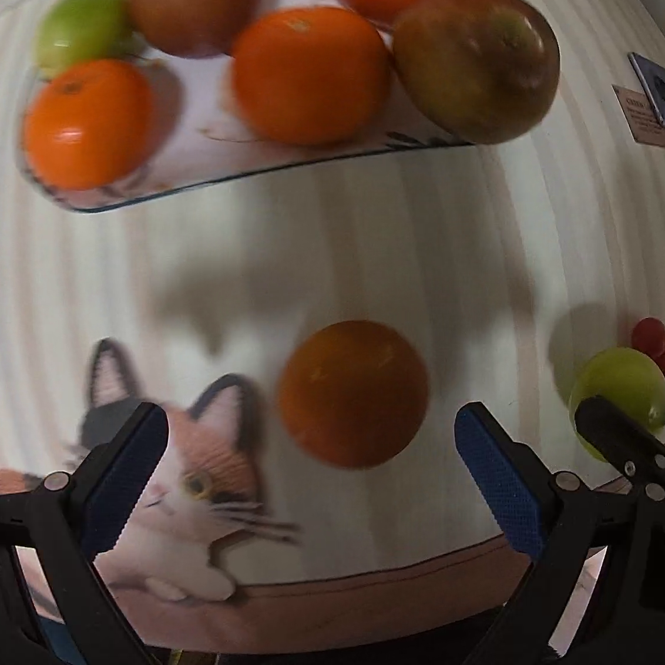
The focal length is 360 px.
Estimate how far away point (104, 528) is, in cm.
6.0
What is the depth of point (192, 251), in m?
0.16
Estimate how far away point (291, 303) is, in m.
0.16
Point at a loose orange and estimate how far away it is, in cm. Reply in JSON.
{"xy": [354, 392], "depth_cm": 10.9}
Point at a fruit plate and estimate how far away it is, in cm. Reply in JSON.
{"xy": [188, 160], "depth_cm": 14.8}
